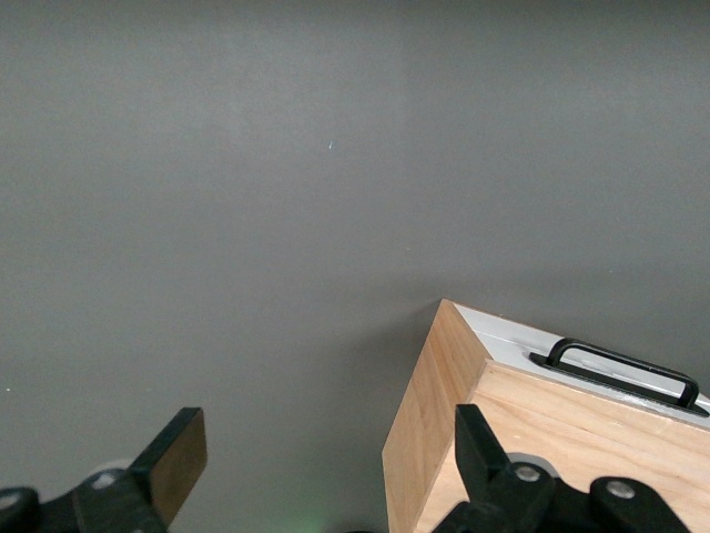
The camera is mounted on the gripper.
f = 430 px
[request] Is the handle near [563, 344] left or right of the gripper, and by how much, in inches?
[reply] right: 8.7
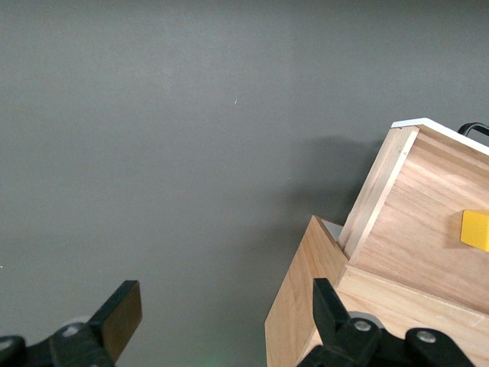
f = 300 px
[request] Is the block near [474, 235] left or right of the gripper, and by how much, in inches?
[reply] right: 13.2
